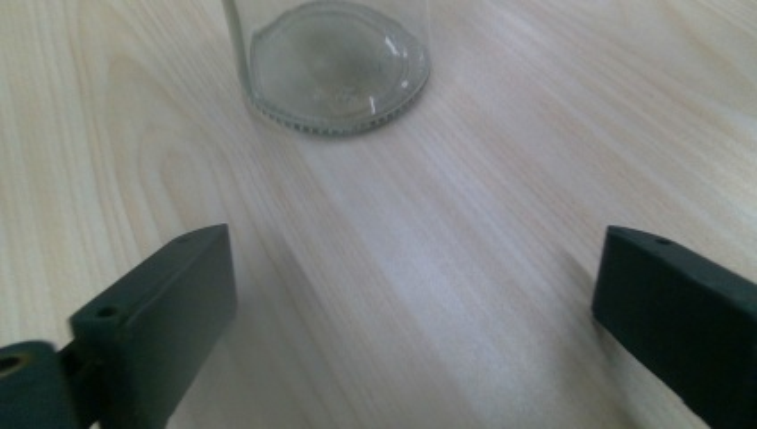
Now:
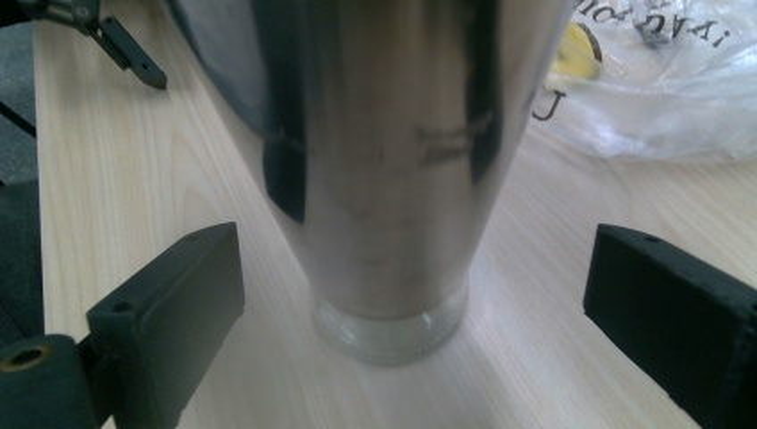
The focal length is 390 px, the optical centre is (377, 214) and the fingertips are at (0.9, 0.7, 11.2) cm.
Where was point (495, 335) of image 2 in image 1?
[468, 103]
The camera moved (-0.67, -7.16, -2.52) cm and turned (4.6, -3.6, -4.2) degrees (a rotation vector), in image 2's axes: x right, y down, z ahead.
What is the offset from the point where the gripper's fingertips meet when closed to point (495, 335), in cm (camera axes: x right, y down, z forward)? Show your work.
Same point in image 1: (468, 103)
Lens distortion: small
Without the rotation = (468, 103) rotated by (-4.6, 3.6, 4.2) degrees = (499, 142)
Disparity in y = 142 - 335 = -193 px
Pixels from centre = 142 - 214 = -72 px
Depth = (focal length × move down - pixels from centre × move ahead) / disparity = (390 × (-7.16) - (-72) × (-2.52)) / (-193) = (-2792.4 - 181.44) / (-193) = -2973.84 / (-193) = 15.4 cm
Right of the camera = (x - centre x) × depth / focal length = (495 - 377) × 15.4 / 390 = 4.7 cm
Down from the camera = (y - centre y) × depth / focal length = (335 - 214) × 15.4 / 390 = 4.8 cm
From the fingertips = (right, down, depth) - fingertips = (4.7, 4.8, 15.4) - (0.9, 0.7, 11.2) = (3.8, 4.1, 4.2) cm
Between the fingers? no
